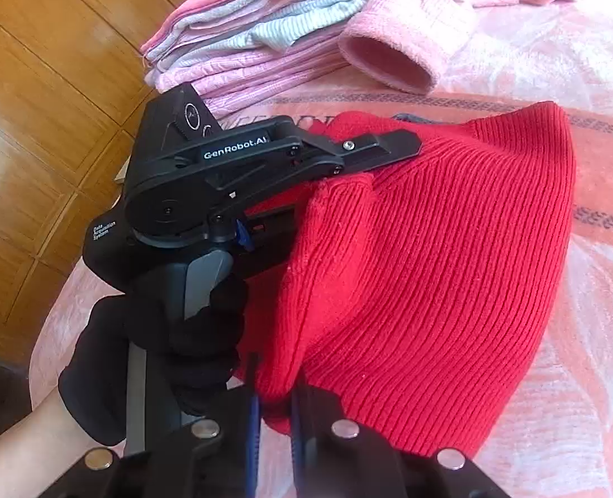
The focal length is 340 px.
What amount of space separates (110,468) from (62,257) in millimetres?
1726

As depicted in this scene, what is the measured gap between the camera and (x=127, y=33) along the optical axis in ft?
4.499

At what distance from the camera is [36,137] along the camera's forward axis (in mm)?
1157

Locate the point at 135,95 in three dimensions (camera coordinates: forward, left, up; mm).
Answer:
(1499, 863, 829)

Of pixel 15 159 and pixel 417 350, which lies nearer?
pixel 417 350

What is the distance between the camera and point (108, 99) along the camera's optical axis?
1.396 m

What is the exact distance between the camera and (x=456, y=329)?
135mm

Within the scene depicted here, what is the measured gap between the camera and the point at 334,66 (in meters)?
0.448

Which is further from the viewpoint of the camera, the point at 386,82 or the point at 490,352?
the point at 386,82

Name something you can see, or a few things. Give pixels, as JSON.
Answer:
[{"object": "pink bedspread", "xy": [608, 360]}]

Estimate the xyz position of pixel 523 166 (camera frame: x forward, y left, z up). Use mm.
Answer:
(164, -125, 50)

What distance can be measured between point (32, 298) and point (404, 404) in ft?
5.842

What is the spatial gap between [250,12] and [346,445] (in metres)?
0.519

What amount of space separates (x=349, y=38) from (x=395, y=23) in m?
0.055

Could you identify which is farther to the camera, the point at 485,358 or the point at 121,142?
the point at 121,142

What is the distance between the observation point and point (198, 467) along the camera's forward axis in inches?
2.40

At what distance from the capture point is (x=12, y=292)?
1173 millimetres

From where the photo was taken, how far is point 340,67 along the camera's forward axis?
0.449 m
